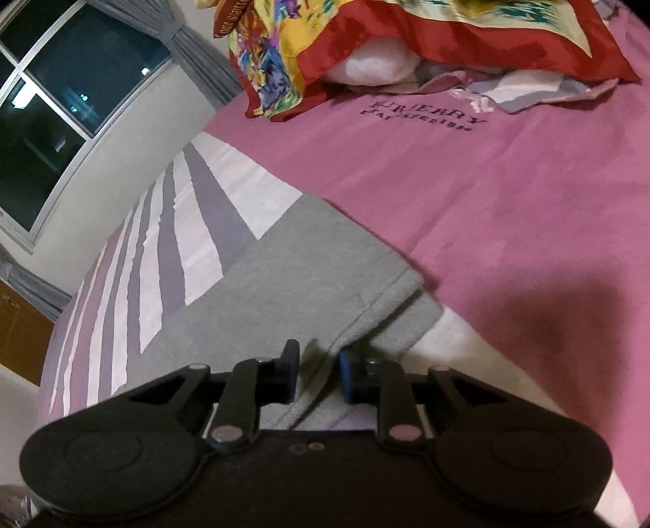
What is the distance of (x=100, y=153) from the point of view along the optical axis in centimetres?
143.7

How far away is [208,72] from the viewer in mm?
1394

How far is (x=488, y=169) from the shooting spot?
186mm

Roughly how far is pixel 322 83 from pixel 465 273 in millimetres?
380

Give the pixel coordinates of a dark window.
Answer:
(63, 99)

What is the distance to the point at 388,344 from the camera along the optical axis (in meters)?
0.149

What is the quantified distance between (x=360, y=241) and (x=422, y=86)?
9.72 inches

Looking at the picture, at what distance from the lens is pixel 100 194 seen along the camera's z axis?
1.558 m

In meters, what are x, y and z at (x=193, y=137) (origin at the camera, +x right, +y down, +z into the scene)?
(-0.846, -0.954, 1.667)

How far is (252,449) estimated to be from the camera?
0.178ft

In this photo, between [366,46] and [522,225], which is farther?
[366,46]

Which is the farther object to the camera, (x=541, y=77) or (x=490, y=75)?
(x=490, y=75)

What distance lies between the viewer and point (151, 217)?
25.50 inches

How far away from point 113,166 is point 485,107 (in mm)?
2088

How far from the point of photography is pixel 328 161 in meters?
0.303

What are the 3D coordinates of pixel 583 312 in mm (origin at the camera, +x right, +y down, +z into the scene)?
(124, 13, 107)

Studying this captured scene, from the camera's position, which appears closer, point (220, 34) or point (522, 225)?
point (522, 225)

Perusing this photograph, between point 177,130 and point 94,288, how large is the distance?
1350 millimetres

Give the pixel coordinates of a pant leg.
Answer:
(293,284)
